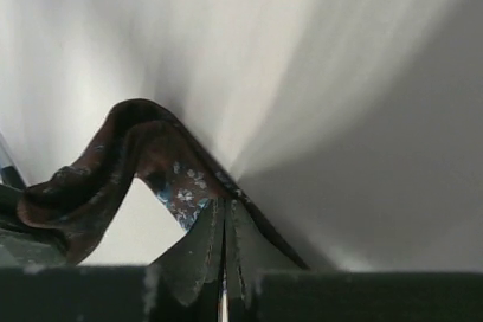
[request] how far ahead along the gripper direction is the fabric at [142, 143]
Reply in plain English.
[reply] For the fingertips to be even with the fabric at [142, 143], the arm must advance 0.8 in.
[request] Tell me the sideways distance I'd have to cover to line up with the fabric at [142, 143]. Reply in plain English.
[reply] Taken left-right from the claw, the fabric at [142, 143] is located 1.1 in to the left.
